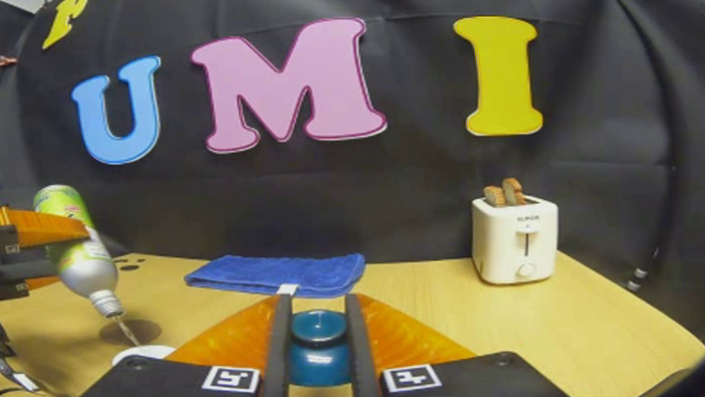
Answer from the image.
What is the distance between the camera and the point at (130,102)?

About 526 millimeters.

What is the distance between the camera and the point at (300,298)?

About 495 millimeters.

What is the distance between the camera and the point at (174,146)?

About 560 millimeters.

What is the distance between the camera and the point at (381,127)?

About 512 millimeters.

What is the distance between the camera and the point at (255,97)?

About 511 millimeters.

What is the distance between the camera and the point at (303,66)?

About 482 millimeters.

